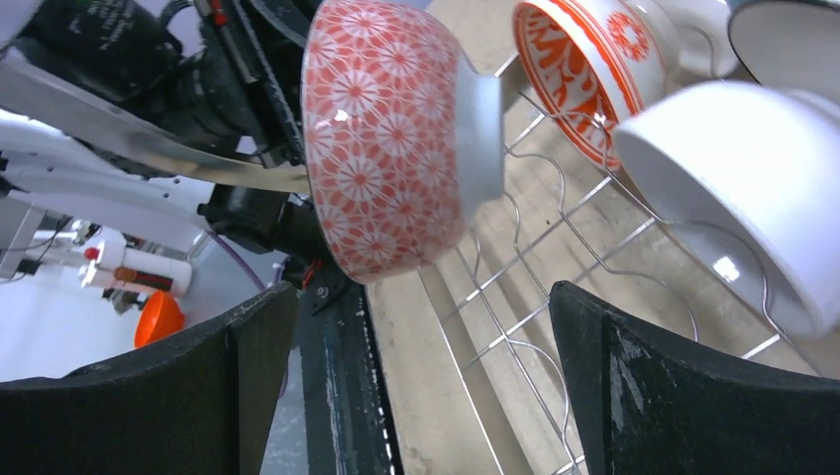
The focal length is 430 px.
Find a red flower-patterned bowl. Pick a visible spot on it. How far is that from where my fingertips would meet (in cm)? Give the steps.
Where the fingertips would meet: pixel (423, 288), depth ≈ 15.0 cm
Red flower-patterned bowl: pixel (400, 104), depth ≈ 12.7 cm
Forward = object depth − fingertip depth = 12.7 − 15.0 = -2.3 cm
Right of the fingertips ≈ -0.6 cm
Down from the fingertips ≈ -5.7 cm
Total distance = √(forward² + right² + down²) = √((-2.3)² + (-0.6)² + (-5.7)²) = 6.2 cm
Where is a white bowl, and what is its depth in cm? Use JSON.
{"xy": [727, 152], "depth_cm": 13.7}
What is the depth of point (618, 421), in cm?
9.7
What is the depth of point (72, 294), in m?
2.25
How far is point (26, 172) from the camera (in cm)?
43.9
